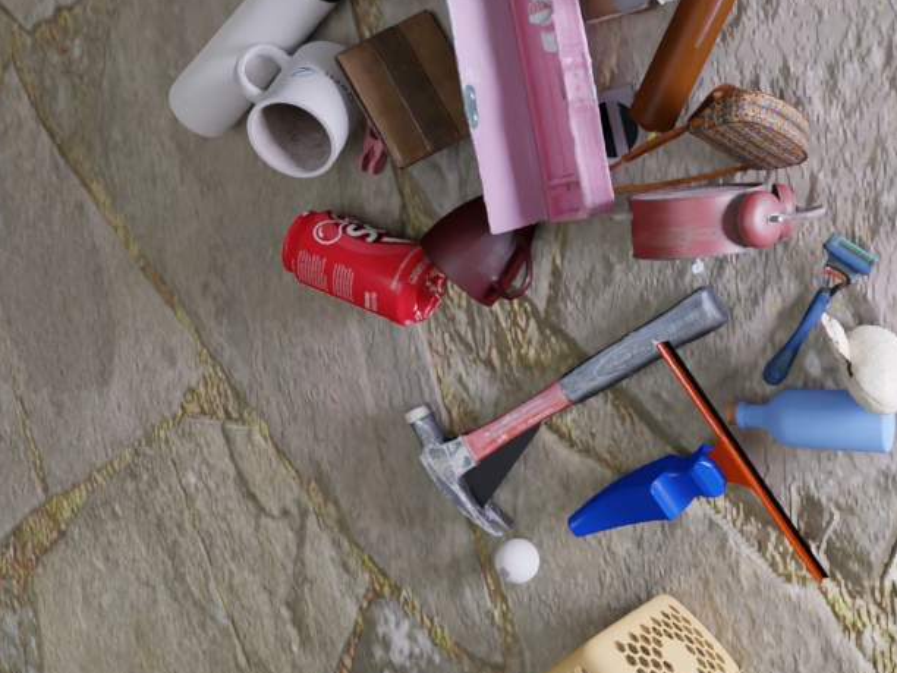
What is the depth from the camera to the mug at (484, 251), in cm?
116.6
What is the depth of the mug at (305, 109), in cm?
120.2
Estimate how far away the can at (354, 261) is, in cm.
123.6
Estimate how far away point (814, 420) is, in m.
1.06
